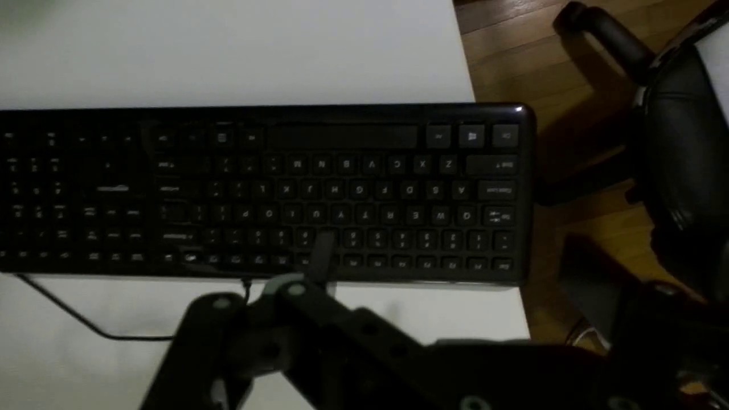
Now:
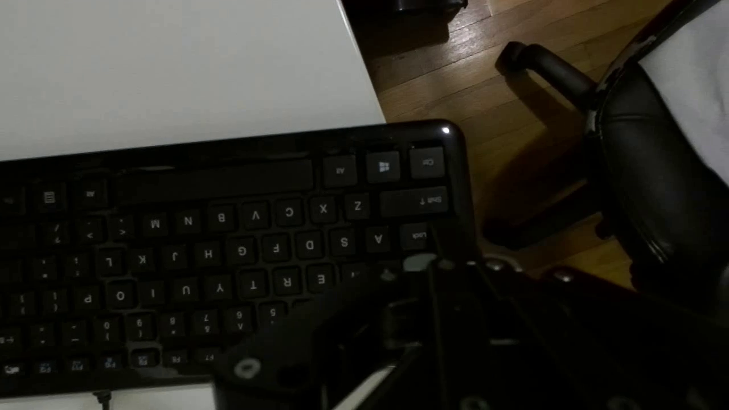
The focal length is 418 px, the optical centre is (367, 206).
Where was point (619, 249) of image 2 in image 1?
[645, 214]
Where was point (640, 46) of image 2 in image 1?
[699, 27]
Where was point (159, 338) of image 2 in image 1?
[294, 246]
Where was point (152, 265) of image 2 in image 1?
[293, 194]
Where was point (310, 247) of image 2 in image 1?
[409, 191]
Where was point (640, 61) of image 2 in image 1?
[696, 43]
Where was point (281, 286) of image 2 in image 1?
[385, 217]
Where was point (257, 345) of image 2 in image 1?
on the gripper
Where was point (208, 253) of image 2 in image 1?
[335, 188]
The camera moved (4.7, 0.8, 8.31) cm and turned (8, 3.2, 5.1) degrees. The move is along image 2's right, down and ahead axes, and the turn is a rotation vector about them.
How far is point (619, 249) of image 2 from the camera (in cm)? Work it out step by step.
Same point in image 1: (645, 214)
Lens distortion: small
Corrected for the turn = (645, 214) rotated by (-8, -3.2, -5.1) degrees = (617, 248)
Shift in x = 617 − 619 = -2 px, too small to triangulate
Estimated depth ≈ 99.8 cm
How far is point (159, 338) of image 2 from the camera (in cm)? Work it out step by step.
Same point in image 1: (294, 246)
Lens distortion: small
Corrected for the turn = (294, 246) rotated by (-8, -3.2, -5.1) degrees = (274, 315)
Shift in x = 274 − 159 = 115 px
Pixels from centre = 274 − 367 = -93 px
Depth = (focal length × move right − pixels from centre × move ahead) / shift = (418 × 4.7 − (-93) × 8.31) / 115 = (1964.6 − (-772.83)) / 115 = 2737.43 / 115 = 23.8 cm
